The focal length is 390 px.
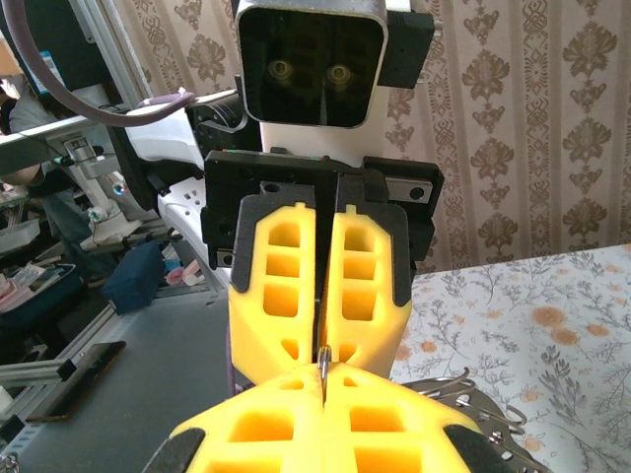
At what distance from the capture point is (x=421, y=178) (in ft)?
0.55

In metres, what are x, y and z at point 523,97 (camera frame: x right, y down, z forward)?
(0.316, -0.215, 0.589)

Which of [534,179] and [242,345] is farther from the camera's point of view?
[534,179]

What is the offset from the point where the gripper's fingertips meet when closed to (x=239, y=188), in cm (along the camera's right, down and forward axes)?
(-3.3, -5.5, 6.1)

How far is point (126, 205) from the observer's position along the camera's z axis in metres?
1.28

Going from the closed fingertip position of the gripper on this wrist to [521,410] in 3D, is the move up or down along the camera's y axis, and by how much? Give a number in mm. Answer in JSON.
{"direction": "down", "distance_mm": 149}

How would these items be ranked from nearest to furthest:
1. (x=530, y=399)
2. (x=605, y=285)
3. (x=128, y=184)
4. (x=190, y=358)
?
1. (x=530, y=399)
2. (x=128, y=184)
3. (x=605, y=285)
4. (x=190, y=358)

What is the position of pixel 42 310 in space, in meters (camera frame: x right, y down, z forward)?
(-0.833, 0.226, 1.151)

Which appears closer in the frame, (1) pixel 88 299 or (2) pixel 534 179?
(2) pixel 534 179

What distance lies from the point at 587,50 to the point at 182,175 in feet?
1.95

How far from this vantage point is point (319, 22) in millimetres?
108

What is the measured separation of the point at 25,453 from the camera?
54.2cm

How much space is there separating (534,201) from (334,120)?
637 millimetres

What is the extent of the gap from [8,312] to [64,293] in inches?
5.86

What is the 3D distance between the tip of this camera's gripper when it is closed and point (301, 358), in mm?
13

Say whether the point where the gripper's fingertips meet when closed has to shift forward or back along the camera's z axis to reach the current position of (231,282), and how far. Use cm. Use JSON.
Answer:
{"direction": "forward", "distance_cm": 2.3}

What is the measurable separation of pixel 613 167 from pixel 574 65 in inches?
7.16

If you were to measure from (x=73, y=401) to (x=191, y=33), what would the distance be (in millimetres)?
619

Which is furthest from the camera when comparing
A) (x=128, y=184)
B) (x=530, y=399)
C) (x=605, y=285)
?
(x=605, y=285)

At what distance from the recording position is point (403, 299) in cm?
11.9

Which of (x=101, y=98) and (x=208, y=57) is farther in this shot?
(x=101, y=98)

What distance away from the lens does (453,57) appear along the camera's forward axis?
57.8 centimetres

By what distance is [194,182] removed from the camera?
1.592ft

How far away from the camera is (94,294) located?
4.331 feet

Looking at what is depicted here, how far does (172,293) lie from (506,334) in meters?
0.68

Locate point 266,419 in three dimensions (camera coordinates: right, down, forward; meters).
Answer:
(-0.010, 0.034, 0.071)

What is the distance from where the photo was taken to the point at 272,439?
0.07m
